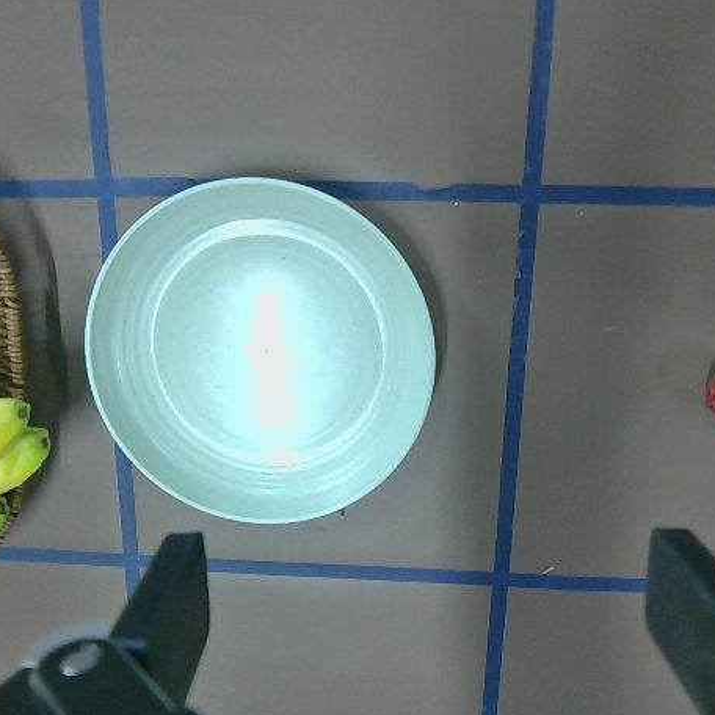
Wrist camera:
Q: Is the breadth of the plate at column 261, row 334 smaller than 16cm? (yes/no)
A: No.
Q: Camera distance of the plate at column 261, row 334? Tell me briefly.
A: 42.6cm from the camera.
